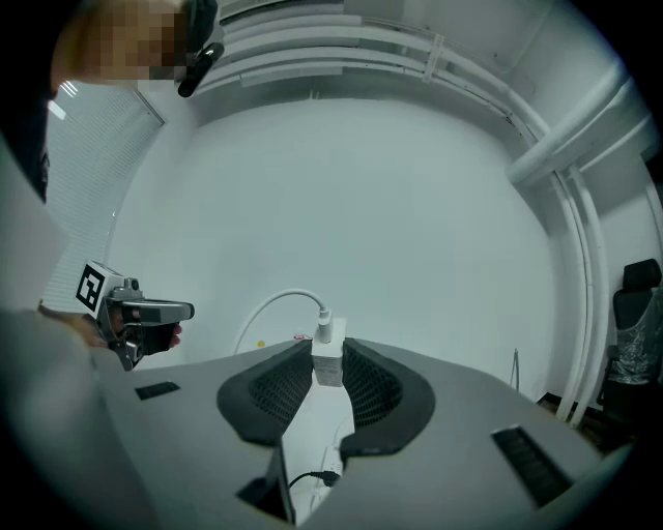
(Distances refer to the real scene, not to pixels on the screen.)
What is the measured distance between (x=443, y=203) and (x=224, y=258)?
121.7cm

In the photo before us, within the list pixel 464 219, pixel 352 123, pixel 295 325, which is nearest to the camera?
pixel 295 325

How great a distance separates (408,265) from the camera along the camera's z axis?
69.0 cm

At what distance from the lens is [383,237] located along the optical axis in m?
0.717

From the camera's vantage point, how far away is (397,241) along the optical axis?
71.1 centimetres

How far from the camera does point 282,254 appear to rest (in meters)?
0.700

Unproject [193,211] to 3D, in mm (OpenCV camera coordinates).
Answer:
(-846, -320, 750)

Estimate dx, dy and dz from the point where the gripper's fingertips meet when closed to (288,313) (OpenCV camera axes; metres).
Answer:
(-0.176, 0.158, 0.534)

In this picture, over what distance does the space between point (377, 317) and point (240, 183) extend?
102.5 cm

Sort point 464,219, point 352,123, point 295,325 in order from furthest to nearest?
1. point 352,123
2. point 464,219
3. point 295,325

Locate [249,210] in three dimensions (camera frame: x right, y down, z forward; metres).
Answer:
(-0.432, -0.280, 0.746)

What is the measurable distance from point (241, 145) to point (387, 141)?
1012 mm

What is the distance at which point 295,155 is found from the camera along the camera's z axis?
828 mm

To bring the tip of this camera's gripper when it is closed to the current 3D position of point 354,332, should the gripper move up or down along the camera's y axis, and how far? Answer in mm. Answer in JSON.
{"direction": "down", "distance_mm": 239}

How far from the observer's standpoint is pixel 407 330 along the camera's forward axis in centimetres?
63.3

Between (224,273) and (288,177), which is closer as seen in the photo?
(224,273)

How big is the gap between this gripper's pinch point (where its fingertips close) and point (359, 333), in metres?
0.600

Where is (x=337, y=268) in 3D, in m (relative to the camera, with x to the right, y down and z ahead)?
(0.026, 0.022, 0.695)

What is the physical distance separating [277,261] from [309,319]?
295 millimetres

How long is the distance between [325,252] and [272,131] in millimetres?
988

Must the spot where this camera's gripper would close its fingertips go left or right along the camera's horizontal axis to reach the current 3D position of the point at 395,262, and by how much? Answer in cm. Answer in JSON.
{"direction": "right", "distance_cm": 30.2}

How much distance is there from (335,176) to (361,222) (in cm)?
30.8

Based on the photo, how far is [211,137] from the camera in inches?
36.21

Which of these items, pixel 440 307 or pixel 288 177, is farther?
pixel 288 177

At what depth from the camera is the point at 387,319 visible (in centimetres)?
64.8

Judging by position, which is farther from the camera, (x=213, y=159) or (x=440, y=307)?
(x=213, y=159)

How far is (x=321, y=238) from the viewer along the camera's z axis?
2.368 ft
